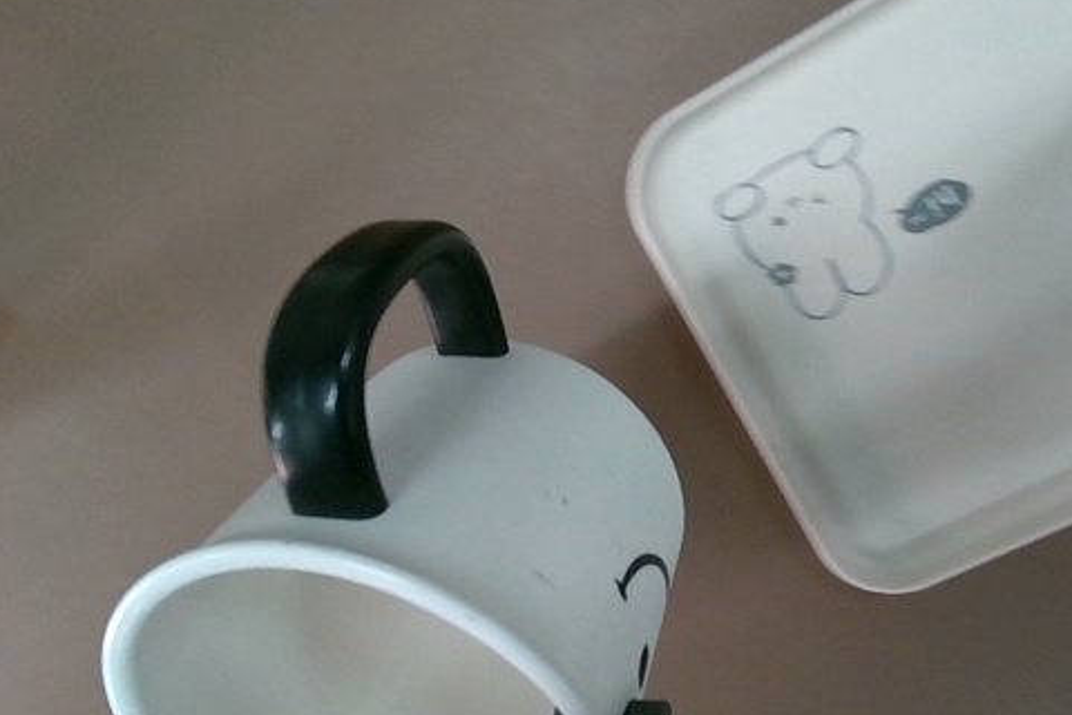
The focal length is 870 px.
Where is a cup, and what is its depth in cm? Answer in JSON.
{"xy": [445, 575], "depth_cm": 12.5}
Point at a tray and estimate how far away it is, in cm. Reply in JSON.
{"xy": [986, 258], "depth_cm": 33.5}
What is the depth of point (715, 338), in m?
0.354
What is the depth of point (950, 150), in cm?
32.5
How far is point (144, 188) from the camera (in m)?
0.359
